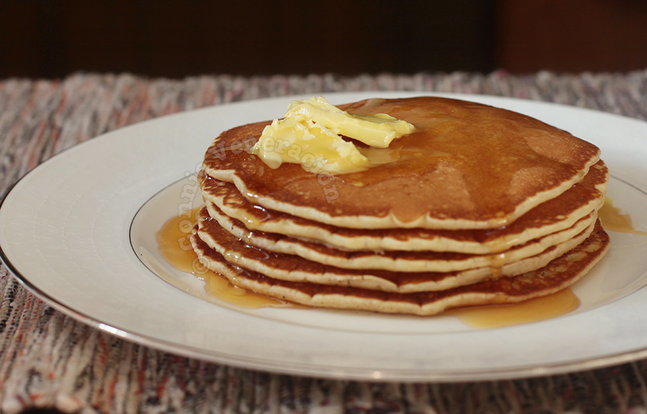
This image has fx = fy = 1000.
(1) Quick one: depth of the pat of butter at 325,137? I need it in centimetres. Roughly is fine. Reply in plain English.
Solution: Relative to the camera, the pat of butter at 325,137 sits at a depth of 32 centimetres.
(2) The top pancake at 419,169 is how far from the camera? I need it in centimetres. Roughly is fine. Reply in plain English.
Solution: The estimated depth of the top pancake at 419,169 from the camera is 30 centimetres.
